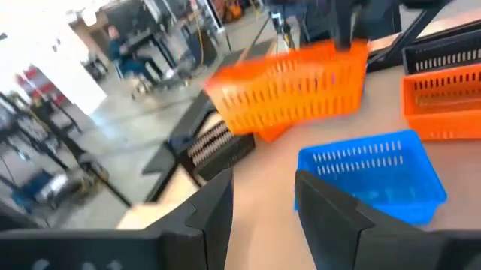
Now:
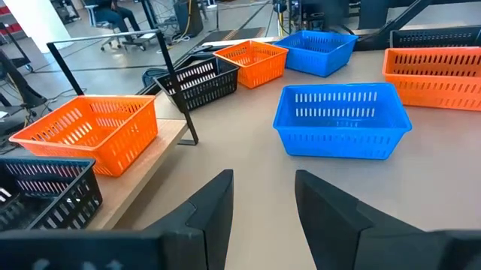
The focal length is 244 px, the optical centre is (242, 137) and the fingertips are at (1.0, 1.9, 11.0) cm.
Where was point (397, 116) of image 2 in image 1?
[428, 178]
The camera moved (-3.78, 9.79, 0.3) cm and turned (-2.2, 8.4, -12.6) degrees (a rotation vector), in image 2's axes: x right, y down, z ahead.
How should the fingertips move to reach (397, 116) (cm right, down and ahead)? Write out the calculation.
Match in image 1: (428, 178)
Lens distortion: small
Corrected for the turn = (428, 178) rotated by (2.2, -8.4, 12.6) degrees = (365, 197)
Parallax in y = 197 - 116 = 81 px
Pixels from centre = 197 - 137 = 60 px
Depth = (focal length · move down - pixels from centre · move ahead) / parallax = (244 · 9.79 - 60 · 0.3) / 81 = (2388.76 - 18) / 81 = 2370.76 / 81 = 29.3 cm
Right of the camera ≈ 18.8 cm
Down from the camera ≈ -2.5 cm
From the fingertips = (right, down, depth) - fingertips = (18.8, -2.5, 29.3) - (1.0, 1.9, 11.0) = (17.8, -4.4, 18.3) cm
Between the fingers? no
